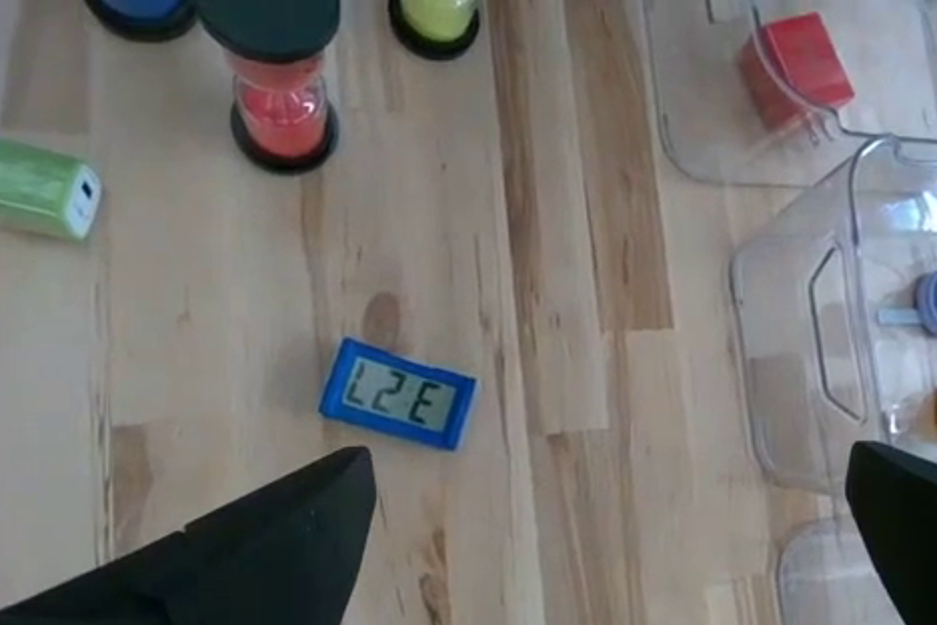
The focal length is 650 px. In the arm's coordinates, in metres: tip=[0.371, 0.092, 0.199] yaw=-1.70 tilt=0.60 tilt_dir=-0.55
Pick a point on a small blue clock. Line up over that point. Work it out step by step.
Small blue clock: at (395, 399)
Where the gripper would land: (468, 472)
Gap right in the image ≈ -0.035 m
Gap up in the image ≈ 0.032 m
Image right, in the arm's axes = (cos(yaw), sin(yaw)) = (cos(-1.70), sin(-1.70)) = (-0.129, -0.992)
Image up, in the arm's axes = (-sin(yaw), cos(yaw)) = (0.992, -0.129)
Move = gap right × image right + gap up × image up = -0.035 × (-0.129, -0.992) + 0.032 × (0.992, -0.129) = (0.036, 0.031) m
New position = tip + move = (0.371, 0.092) + (0.036, 0.031) = (0.407, 0.123) m
Distance to move = √(0.036² + 0.031²) = 0.048 m
Lined up before the move (within 0.02 m)? 0.048 ≥ 0.02, so no
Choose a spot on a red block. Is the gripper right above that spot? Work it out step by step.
Red block: at (795, 59)
Where the gripper would land: (468, 472)
Gap right in the image ≈ 0.176 m
Gap up in the image ≈ 0.233 m
Image right, in the arm's axes = (cos(yaw), sin(yaw)) = (cos(-1.70), sin(-1.70)) = (-0.129, -0.992)
Image up, in the arm's axes = (-sin(yaw), cos(yaw)) = (0.992, -0.129)
Move = gap right × image right + gap up × image up = 0.176 × (-0.129, -0.992) + 0.233 × (0.992, -0.129) = (0.208, -0.205) m
New position = tip + move = (0.371, 0.092) + (0.208, -0.205) = (0.579, -0.113) m
Distance to move = √(0.208² + (-0.205)²) = 0.292 m
Lined up (within 0.02 m)? 0.292 ≥ 0.02, so no
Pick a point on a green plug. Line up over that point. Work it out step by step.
Green plug: at (29, 189)
Where the gripper would land: (468, 472)
Gap right in the image ≈ -0.175 m
Gap up in the image ≈ 0.104 m
Image right, in the arm's axes = (cos(yaw), sin(yaw)) = (cos(-1.70), sin(-1.70)) = (-0.129, -0.992)
Image up, in the arm's axes = (-sin(yaw), cos(yaw)) = (0.992, -0.129)
Move = gap right × image right + gap up × image up = -0.175 × (-0.129, -0.992) + 0.104 × (0.992, -0.129) = (0.126, 0.160) m
New position = tip + move = (0.371, 0.092) + (0.126, 0.160) = (0.497, 0.252) m
Distance to move = √(0.126² + 0.160²) = 0.204 m
Lined up before the move (within 0.02 m)? 0.204 ≥ 0.02, so no
